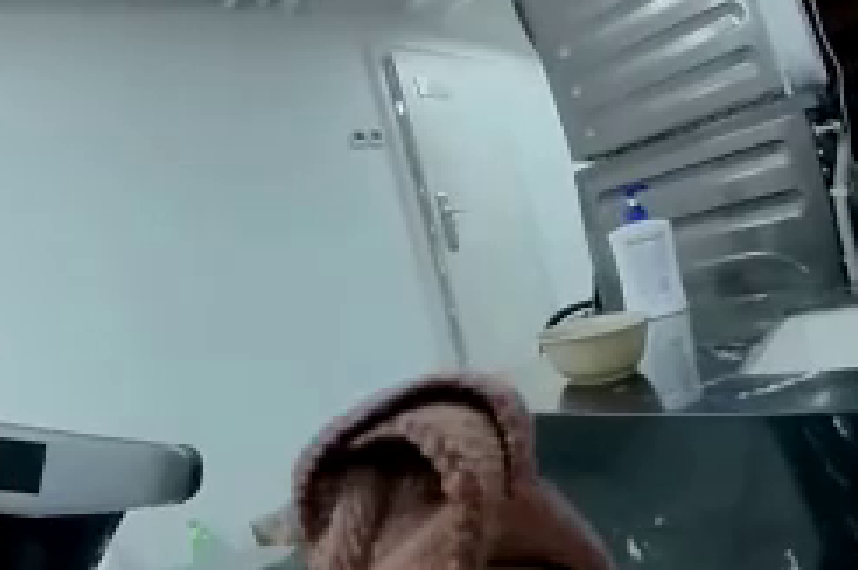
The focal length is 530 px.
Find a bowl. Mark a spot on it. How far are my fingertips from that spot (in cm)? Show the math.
Where the fingertips would meet: pixel (324, 537), depth ~ 10.7 cm
Bowl: pixel (597, 344), depth ~ 45.4 cm
Forward = object depth - fingertip depth = 45.4 - 10.7 = 34.7 cm
Right of the fingertips ~ 22.5 cm
Down from the fingertips ~ -0.3 cm
Distance = sqrt(forward**2 + right**2 + down**2) = sqrt(34.7**2 + 22.5**2 + (-0.3)**2) = 41.4 cm
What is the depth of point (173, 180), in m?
2.148
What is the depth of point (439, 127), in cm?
298.0
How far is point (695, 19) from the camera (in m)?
0.853
